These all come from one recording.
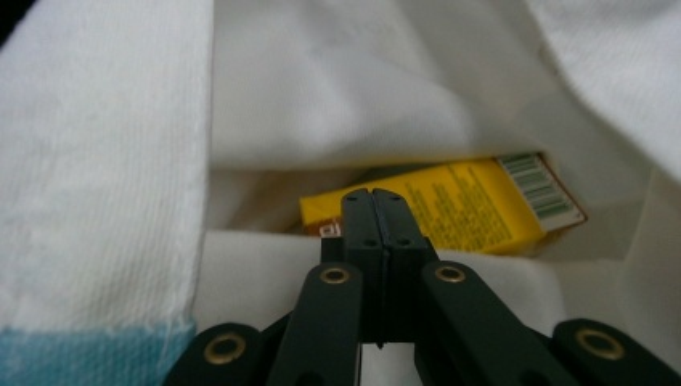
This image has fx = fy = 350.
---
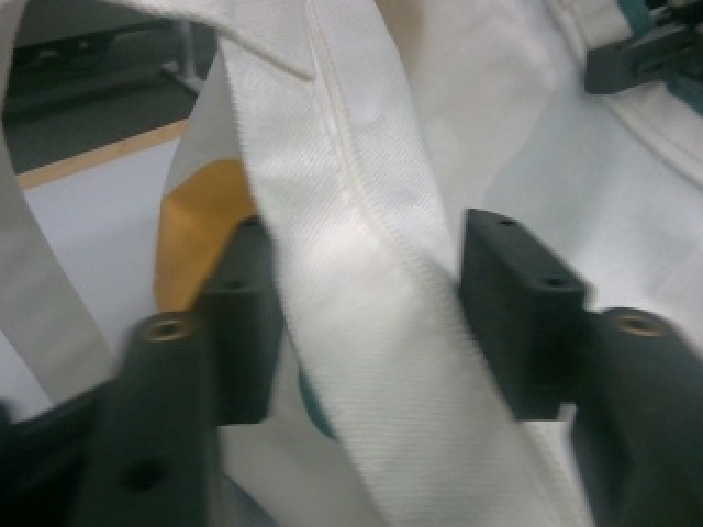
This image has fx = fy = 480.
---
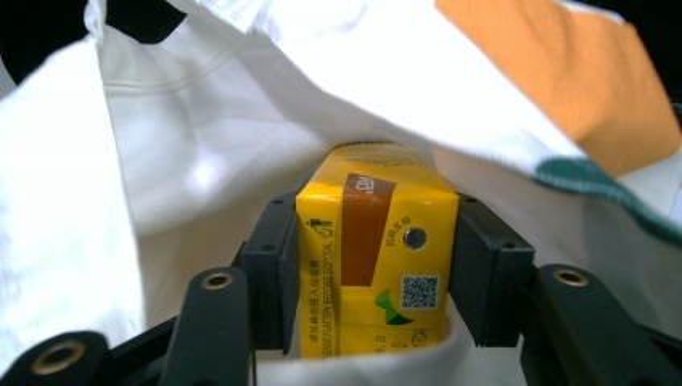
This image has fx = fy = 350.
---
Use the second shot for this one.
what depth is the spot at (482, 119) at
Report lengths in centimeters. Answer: 23.6
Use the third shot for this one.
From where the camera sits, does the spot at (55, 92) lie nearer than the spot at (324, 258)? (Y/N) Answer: N.
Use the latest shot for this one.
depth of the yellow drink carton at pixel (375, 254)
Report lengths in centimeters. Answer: 8.5
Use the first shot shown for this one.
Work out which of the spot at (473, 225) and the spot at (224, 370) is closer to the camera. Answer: spot at (224, 370)
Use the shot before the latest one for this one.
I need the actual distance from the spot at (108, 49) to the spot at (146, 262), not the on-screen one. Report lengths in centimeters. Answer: 210.6
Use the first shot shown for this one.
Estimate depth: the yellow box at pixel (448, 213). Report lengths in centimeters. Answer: 13.0
